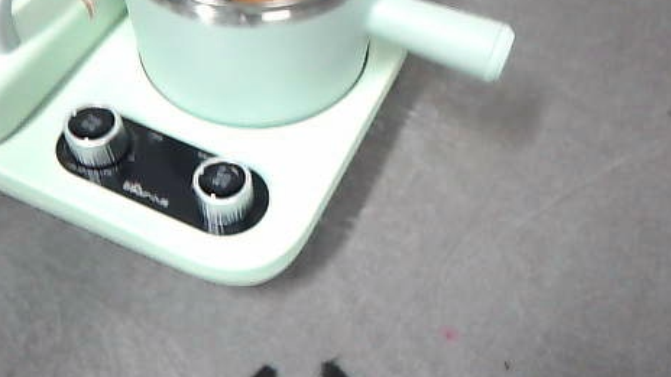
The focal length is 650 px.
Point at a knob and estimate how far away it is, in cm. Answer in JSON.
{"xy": [97, 137], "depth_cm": 36.8}
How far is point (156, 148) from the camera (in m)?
0.39
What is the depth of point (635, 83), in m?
0.51
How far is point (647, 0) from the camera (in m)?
0.56
